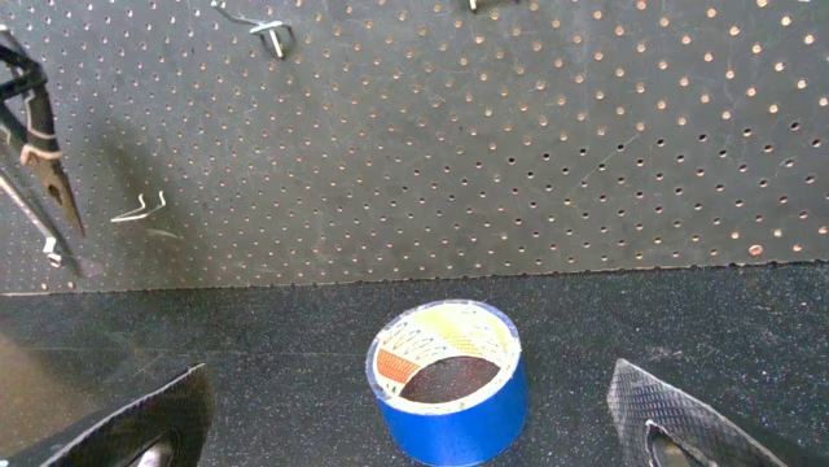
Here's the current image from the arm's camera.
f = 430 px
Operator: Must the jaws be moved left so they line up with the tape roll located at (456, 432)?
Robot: Nope.
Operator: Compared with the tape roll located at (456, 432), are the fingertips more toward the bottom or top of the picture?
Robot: Top.
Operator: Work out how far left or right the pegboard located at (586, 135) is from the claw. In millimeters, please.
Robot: right: 121
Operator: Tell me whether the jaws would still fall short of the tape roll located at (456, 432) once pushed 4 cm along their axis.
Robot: Yep.
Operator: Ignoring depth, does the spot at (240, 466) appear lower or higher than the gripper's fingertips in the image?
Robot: Lower.
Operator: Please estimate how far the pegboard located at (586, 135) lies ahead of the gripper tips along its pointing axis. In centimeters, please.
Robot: 23.4
